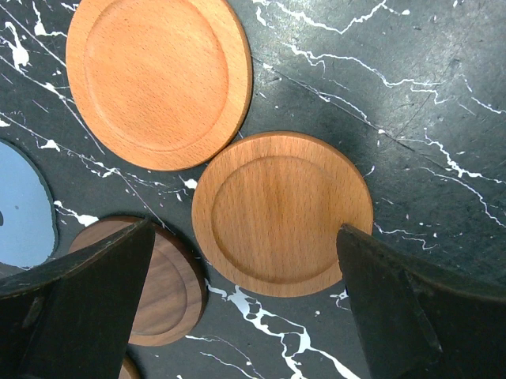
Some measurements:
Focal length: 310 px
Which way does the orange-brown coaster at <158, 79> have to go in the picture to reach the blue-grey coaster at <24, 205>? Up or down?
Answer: Down.
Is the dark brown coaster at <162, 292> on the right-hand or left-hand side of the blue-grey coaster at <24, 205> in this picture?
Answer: Right.
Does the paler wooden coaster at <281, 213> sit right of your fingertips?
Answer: Yes.
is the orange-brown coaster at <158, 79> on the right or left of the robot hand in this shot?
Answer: Left.
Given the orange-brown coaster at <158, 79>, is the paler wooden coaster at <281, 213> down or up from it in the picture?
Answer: Down.
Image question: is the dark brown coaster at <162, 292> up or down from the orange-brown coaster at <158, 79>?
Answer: Down.
